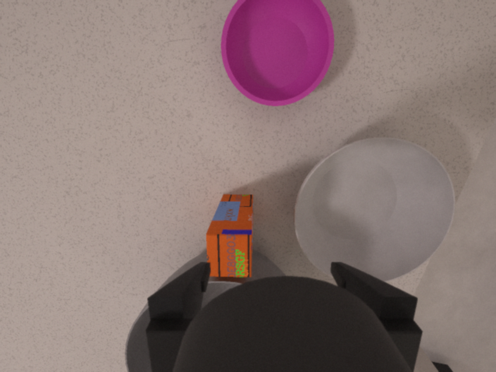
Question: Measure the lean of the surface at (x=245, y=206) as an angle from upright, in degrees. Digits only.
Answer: 0

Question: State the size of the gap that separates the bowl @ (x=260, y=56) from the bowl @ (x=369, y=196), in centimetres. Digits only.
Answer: 5.6

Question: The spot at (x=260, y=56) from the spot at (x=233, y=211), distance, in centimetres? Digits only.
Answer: 15.2

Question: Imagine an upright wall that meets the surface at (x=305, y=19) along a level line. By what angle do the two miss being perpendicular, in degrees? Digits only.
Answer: 48

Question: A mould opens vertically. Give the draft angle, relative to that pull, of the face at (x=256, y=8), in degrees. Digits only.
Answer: 36

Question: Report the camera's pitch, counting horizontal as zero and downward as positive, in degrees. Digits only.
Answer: 75

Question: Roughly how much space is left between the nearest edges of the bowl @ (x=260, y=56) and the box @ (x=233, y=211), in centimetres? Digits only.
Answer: 9.7

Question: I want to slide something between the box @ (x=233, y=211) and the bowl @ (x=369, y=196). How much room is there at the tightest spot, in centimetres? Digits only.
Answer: 4.0

